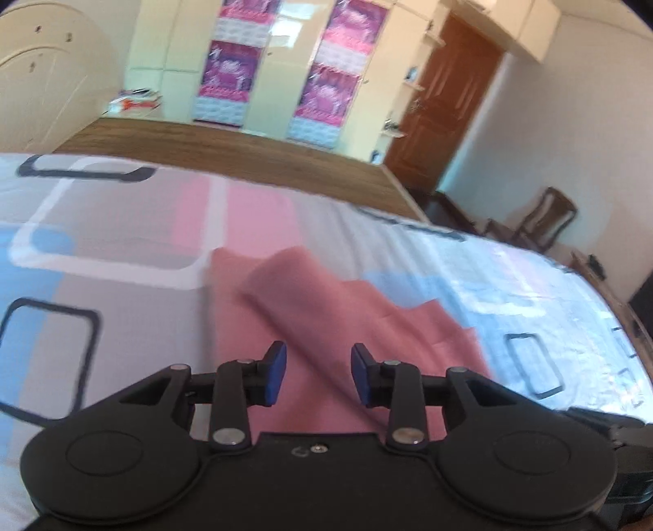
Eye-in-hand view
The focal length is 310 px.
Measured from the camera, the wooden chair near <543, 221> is 80.6 in away.
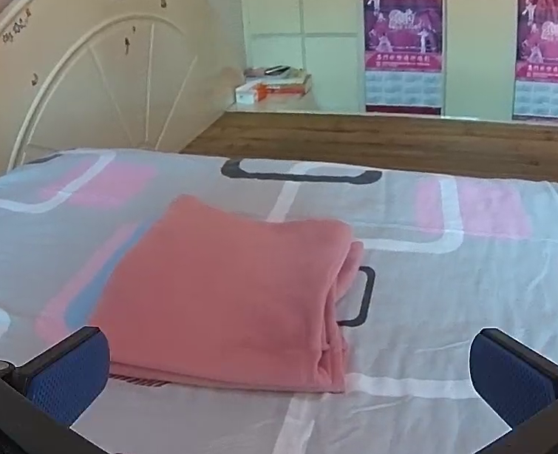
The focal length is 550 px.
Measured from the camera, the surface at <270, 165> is 35.7 in away.
